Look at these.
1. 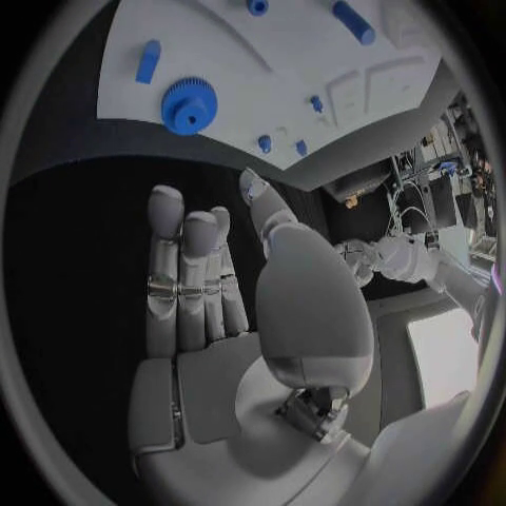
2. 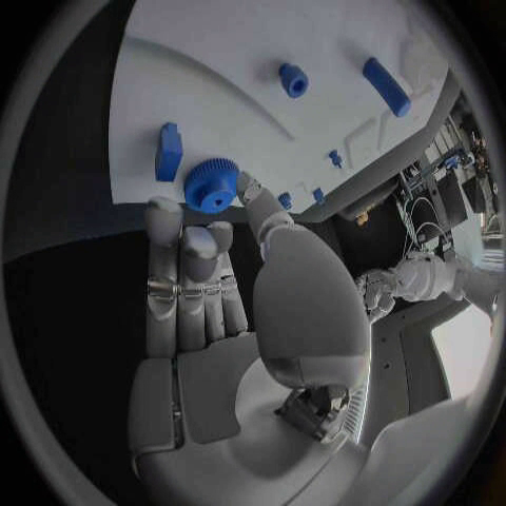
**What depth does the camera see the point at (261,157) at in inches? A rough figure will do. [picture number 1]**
11 inches.

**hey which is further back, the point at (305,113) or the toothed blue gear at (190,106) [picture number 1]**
The point at (305,113).

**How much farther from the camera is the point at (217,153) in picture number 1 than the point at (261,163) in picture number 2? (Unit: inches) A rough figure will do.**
3 inches.

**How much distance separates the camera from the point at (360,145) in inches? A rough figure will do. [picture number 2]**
6 inches.

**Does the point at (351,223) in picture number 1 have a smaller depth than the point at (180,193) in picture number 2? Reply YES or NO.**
NO.

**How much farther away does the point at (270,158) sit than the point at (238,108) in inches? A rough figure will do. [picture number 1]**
6 inches.

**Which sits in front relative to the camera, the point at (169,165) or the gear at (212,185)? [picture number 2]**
The point at (169,165).

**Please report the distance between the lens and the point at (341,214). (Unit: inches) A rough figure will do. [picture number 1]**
90 inches.

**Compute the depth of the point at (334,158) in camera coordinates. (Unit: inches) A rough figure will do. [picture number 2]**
6 inches.

